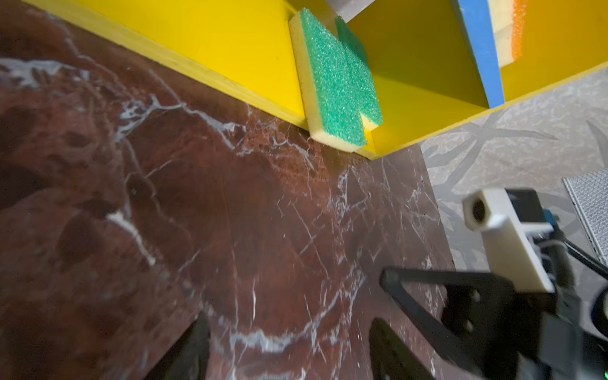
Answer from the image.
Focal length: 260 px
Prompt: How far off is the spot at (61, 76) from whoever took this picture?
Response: ~10.1 cm

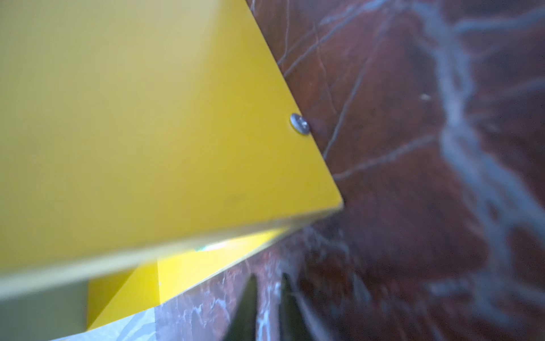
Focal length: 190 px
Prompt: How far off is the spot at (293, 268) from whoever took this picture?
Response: ~9.8 cm

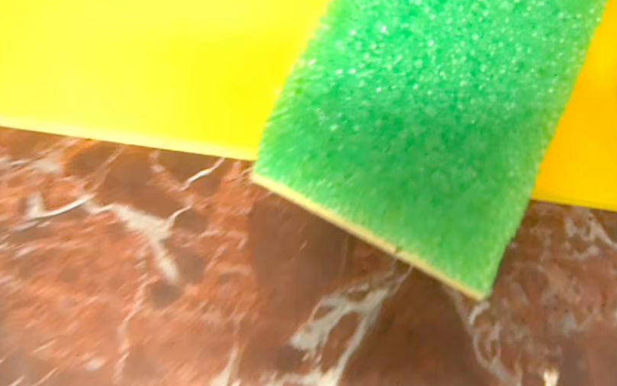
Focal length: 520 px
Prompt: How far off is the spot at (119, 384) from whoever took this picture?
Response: ~16.2 cm

